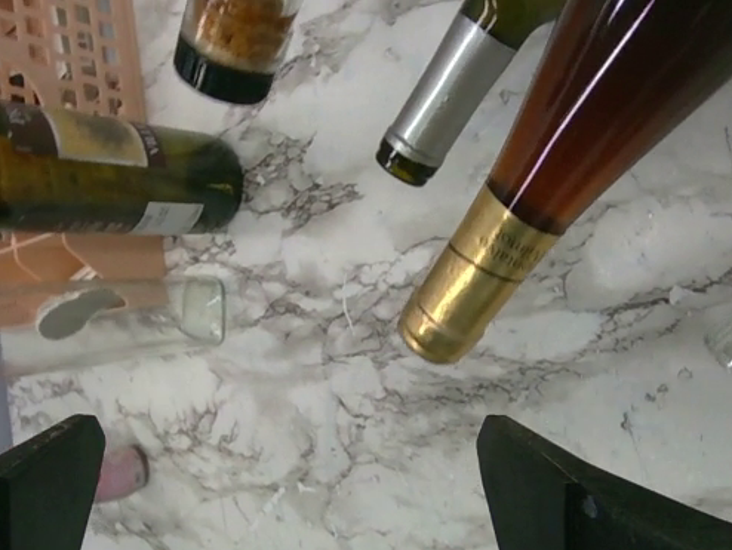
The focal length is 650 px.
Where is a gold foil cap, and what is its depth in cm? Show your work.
Pixel: (497, 248)
Endpoints: (436, 260), (502, 305)
Size in pixels = √((502 − 436)² + (305 − 260)²) = 80 px
Actual size ≈ 2.6 cm
Depth = focal length × actual size / size in pixels = 650 × 2.6 / 80 = 21.1 cm
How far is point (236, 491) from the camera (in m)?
0.516
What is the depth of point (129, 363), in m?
0.593
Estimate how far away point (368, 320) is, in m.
0.411
